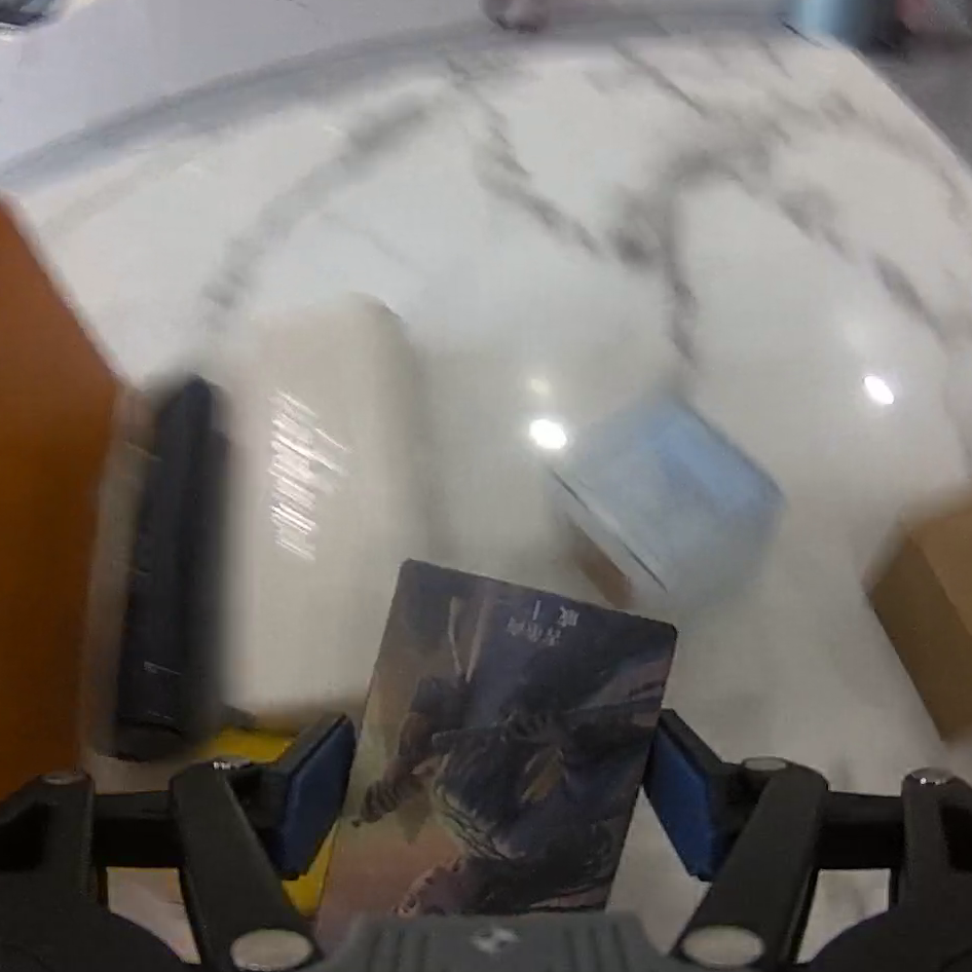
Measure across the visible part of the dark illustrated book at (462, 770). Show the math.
Actual span ~ 4.7 cm
Opposite edges: (358, 747), (633, 810)
Apparent span = sqrt((633 - 358)**2 + (810 - 747)**2) = 282 px
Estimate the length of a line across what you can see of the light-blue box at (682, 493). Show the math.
Actual span ~ 5.0 cm
Opposite edges: (594, 559), (742, 450)
Apparent span = sqrt((742 - 594)**2 + (559 - 450)**2) = 184 px
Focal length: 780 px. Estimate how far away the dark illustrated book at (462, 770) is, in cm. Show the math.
Distance = focal length * actual span / apparent span = 780 * 4.7 / 282 = 13.0 cm
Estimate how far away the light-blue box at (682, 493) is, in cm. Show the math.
Distance = focal length * actual span / apparent span = 780 * 5.0 / 184 = 21.2 cm
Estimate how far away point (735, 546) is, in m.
0.20
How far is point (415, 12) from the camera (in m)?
1.27
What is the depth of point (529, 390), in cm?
27.4
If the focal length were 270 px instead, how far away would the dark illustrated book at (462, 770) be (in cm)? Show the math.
Distance = focal length * actual span / apparent span = 270 * 4.7 / 282 = 4.5 cm
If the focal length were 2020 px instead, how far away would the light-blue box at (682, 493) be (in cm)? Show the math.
Distance = focal length * actual span / apparent span = 2020 * 5.0 / 184 = 54.9 cm
